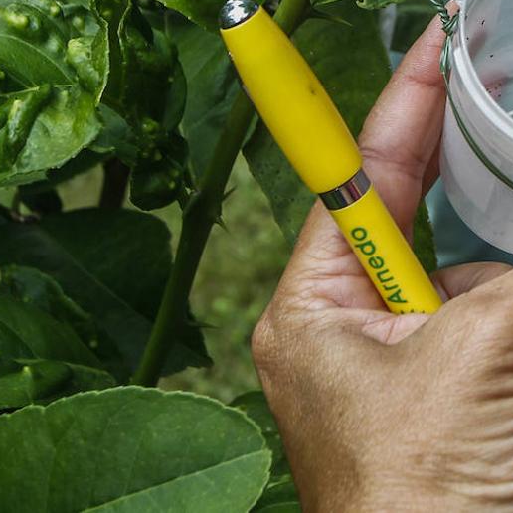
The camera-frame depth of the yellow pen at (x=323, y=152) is 42.0 centimetres.
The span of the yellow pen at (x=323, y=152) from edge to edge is 1.5 centimetres.
